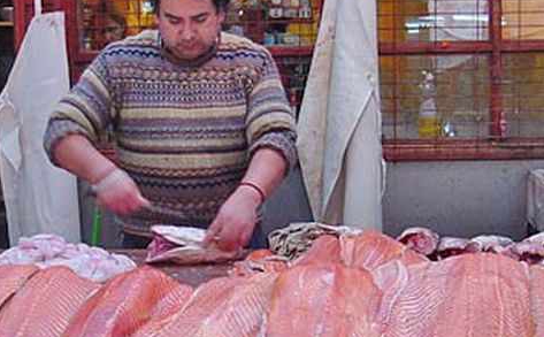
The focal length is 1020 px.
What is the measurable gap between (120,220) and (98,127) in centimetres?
37

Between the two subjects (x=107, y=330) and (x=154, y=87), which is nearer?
(x=107, y=330)

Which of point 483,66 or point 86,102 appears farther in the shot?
point 483,66

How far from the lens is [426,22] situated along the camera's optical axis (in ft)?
17.2

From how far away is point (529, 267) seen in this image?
208cm

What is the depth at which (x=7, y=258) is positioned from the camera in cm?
289

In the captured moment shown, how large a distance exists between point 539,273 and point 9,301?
1051mm

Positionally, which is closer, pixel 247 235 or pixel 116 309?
pixel 116 309

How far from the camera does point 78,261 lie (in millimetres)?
2798

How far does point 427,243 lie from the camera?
310 cm

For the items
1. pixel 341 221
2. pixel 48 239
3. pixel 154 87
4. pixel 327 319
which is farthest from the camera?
pixel 341 221

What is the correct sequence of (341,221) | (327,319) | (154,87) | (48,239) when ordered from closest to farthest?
(327,319)
(48,239)
(154,87)
(341,221)

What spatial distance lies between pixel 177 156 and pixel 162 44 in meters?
0.40

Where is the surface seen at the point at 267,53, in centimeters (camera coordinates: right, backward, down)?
(-2, -375, -42)

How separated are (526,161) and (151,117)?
7.89 feet

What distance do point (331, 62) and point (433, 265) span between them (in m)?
2.78

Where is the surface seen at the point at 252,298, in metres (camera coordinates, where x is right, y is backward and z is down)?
(-0.04, -1.94, 0.25)

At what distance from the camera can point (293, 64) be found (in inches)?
207

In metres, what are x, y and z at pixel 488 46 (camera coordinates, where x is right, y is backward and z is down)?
(1.09, -5.22, -0.62)

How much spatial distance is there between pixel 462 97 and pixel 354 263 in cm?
309

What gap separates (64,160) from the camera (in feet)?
11.3

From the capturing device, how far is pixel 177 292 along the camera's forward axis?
2089 millimetres

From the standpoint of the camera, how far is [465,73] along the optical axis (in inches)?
207
